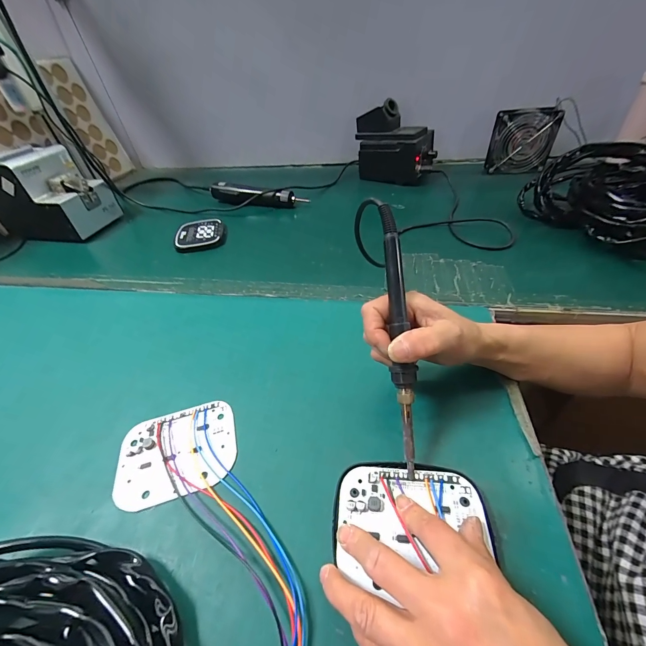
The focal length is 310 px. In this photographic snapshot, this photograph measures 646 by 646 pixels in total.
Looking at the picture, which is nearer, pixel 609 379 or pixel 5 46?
pixel 609 379

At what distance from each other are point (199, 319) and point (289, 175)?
581 millimetres

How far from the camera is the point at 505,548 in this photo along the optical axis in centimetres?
21.2

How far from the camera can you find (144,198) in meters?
0.800

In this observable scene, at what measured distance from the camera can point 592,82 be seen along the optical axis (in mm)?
845

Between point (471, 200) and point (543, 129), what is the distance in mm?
216

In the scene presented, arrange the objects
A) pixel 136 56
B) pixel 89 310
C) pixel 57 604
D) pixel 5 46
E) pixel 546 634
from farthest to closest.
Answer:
pixel 136 56 > pixel 5 46 > pixel 89 310 > pixel 57 604 > pixel 546 634

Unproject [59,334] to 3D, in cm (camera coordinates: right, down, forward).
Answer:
(-36.4, 1.5, 42.3)

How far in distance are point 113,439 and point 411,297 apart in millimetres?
314

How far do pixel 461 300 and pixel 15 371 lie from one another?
1.911ft

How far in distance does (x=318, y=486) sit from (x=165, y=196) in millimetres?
834

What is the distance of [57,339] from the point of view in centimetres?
41.4

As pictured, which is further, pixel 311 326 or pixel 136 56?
pixel 136 56

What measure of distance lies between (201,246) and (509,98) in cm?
86.2

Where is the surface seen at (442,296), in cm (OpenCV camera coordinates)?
(16.1, -3.5, 41.4)

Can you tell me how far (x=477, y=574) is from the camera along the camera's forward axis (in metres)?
0.149

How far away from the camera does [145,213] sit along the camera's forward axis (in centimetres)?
72.7

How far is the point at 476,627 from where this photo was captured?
0.137m

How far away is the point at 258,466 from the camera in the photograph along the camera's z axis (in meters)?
0.263

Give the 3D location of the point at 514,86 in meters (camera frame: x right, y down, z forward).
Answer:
(0.475, -0.585, 0.758)

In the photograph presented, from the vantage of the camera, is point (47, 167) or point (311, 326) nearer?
point (311, 326)

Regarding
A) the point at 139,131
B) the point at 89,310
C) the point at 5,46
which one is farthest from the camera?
the point at 139,131

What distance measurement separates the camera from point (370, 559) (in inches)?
6.88
